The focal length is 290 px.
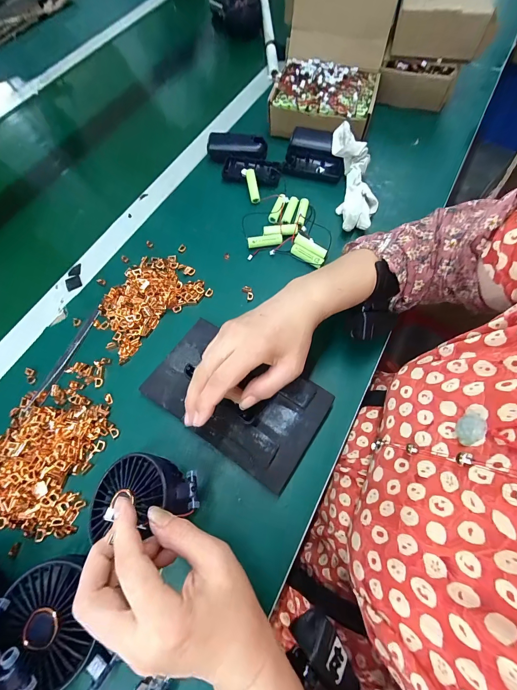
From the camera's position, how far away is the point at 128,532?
188 mm

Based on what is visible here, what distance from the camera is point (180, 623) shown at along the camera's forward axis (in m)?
0.16

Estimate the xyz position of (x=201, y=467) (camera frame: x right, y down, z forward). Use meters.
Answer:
(-0.060, 0.130, 0.303)

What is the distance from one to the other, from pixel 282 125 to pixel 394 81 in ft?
0.67

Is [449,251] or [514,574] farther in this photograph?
[449,251]

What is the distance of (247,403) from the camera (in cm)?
26.6

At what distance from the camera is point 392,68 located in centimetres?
51.3

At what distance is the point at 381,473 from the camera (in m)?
0.27

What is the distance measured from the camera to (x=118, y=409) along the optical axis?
1.105 ft

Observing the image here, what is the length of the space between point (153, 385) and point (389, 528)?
0.886ft

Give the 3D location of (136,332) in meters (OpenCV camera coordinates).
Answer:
(-0.158, -0.014, 0.374)

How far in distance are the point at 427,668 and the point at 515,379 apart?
193 millimetres

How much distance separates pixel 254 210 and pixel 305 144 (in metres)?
0.15

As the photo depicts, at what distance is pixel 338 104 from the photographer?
47.5 centimetres

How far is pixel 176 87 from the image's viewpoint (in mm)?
1302

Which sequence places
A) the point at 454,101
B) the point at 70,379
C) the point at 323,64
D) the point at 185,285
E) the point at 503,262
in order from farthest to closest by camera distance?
the point at 454,101, the point at 323,64, the point at 185,285, the point at 70,379, the point at 503,262

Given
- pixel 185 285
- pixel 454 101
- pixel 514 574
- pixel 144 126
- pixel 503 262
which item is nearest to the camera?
pixel 514 574

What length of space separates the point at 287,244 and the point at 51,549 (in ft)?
1.46

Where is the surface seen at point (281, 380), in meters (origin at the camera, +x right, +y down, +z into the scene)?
(0.020, 0.033, 0.257)

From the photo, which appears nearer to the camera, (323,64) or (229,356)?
(229,356)

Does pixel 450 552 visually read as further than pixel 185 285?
No

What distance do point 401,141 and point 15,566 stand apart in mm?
771

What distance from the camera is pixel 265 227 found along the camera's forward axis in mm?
437
